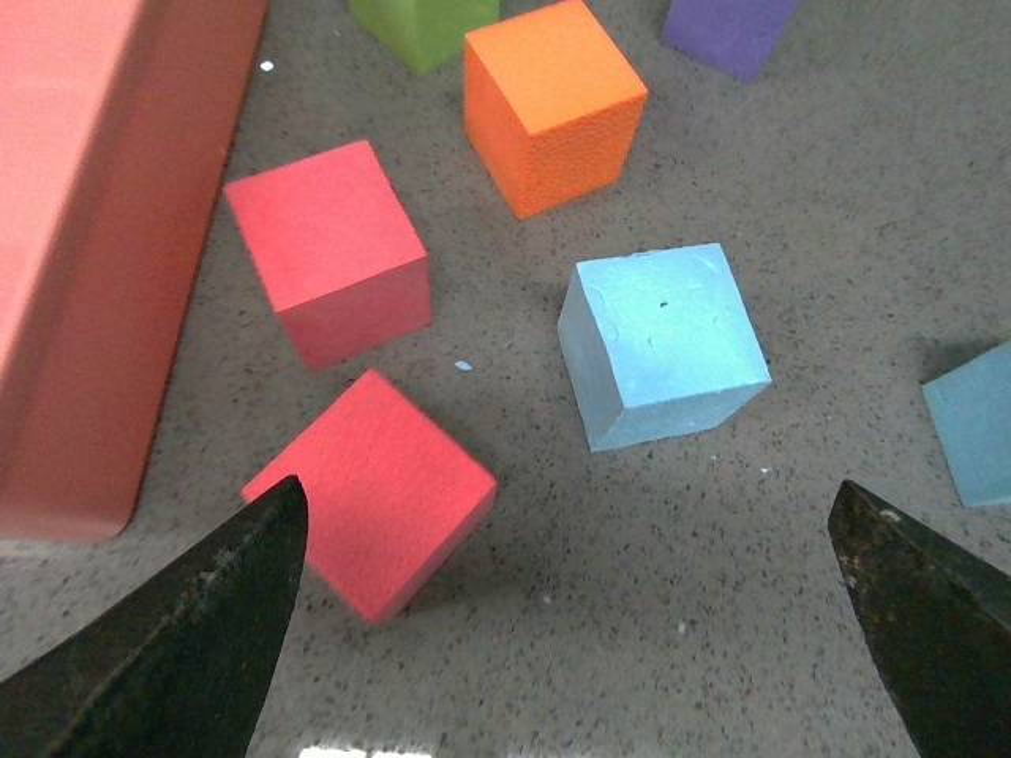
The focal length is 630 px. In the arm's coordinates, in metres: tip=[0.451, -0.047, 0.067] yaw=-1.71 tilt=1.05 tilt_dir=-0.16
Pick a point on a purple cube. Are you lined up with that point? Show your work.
Purple cube: at (732, 35)
Where the gripper would land if lowered vertically: (505, 647)
Gap right in the picture ≈ 0.116 m
Gap up in the picture ≈ 0.307 m
Picture right, in the arm's axes = (cos(yaw), sin(yaw)) = (cos(-1.71), sin(-1.71)) = (-0.139, -0.990)
Picture up, in the arm's axes = (-sin(yaw), cos(yaw)) = (0.990, -0.139)
Move = gap right * picture right + gap up * picture up = 0.116 * (-0.139, -0.990) + 0.307 * (0.990, -0.139) = (0.288, -0.158) m
New position = tip + move = (0.451, -0.047) + (0.288, -0.158) = (0.739, -0.205) m
Distance to move = sqrt(0.288^2 + (-0.158)^2) = 0.328 m
Lined up (within 0.02 m)? 0.328 >= 0.02, so no
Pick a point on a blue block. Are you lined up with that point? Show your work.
Blue block: at (661, 351)
Where the gripper would land if lowered vertically: (505, 647)
Gap right in the picture ≈ 0.050 m
Gap up in the picture ≈ 0.091 m
Picture right, in the arm's axes = (cos(yaw), sin(yaw)) = (cos(-1.71), sin(-1.71)) = (-0.139, -0.990)
Picture up, in the arm's axes = (-sin(yaw), cos(yaw)) = (0.990, -0.139)
Move = gap right * picture right + gap up * picture up = 0.050 * (-0.139, -0.990) + 0.091 * (0.990, -0.139) = (0.083, -0.062) m
New position = tip + move = (0.451, -0.047) + (0.083, -0.062) = (0.534, -0.109) m
Distance to move = sqrt(0.083^2 + (-0.062)^2) = 0.104 m
Lined up (within 0.02 m)? 0.104 >= 0.02, so no
